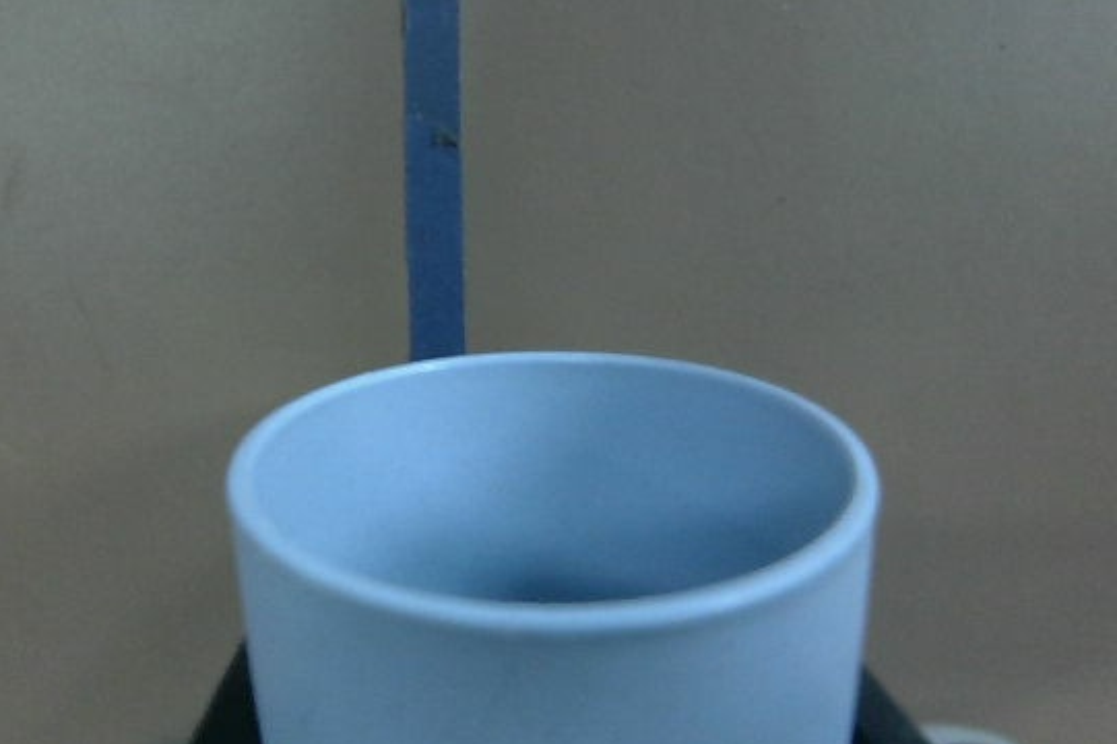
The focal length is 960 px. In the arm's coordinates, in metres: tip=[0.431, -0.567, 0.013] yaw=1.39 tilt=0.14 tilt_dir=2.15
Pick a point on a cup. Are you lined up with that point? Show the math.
Cup: pixel (546, 577)
Going straight down, the gripper lands at: (516, 623)
Error right in the picture ≈ 0.004 m
Error up in the picture ≈ 0.011 m
Picture right, in the arm's axes = (cos(yaw), sin(yaw)) = (cos(1.39), sin(1.39)) = (0.180, 0.984)
Picture up, in the arm's axes = (-sin(yaw), cos(yaw)) = (-0.984, 0.180)
Move = error right · picture right + error up · picture up = 0.004 · (0.180, 0.984) + 0.011 · (-0.984, 0.180) = (-0.010, 0.006) m
Target = tip + move = (0.431, -0.567) + (-0.010, 0.006) = (0.421, -0.561) m
Distance to move = √((-0.010)² + 0.006²) = 0.012 m
Lined up (within 0.02 m)? 0.012 < 0.02, so yes
